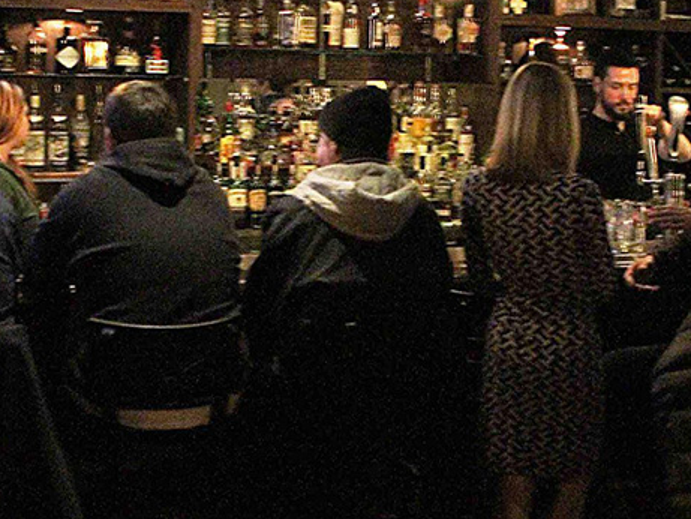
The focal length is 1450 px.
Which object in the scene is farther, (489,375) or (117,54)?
(117,54)

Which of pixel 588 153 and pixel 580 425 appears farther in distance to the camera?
pixel 588 153

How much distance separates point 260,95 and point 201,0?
0.62 meters

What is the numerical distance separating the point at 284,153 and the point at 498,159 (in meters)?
3.35

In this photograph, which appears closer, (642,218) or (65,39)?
(642,218)

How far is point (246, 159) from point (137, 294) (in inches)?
129

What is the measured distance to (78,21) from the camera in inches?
270

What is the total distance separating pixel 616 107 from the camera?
5924 mm

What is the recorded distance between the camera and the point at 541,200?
12.1 feet

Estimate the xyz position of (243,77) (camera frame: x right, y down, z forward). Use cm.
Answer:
(-51, -91, 724)

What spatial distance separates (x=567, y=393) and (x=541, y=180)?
559 millimetres

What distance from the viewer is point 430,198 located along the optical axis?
7309mm

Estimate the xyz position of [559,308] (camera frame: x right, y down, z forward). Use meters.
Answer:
(0.56, 0.13, 3.76)

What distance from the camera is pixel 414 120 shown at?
741cm

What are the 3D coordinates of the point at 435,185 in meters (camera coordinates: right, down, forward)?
(0.46, -0.38, 7.39)

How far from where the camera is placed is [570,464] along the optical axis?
12.5ft

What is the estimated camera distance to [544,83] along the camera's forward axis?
12.1ft

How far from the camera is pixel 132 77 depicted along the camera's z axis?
681cm

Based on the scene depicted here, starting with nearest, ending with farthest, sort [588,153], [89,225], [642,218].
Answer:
[89,225] < [642,218] < [588,153]

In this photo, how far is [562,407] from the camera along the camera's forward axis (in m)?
3.77

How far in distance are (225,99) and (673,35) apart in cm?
263

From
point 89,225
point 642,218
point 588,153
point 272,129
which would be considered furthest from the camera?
point 272,129

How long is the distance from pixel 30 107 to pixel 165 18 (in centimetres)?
79
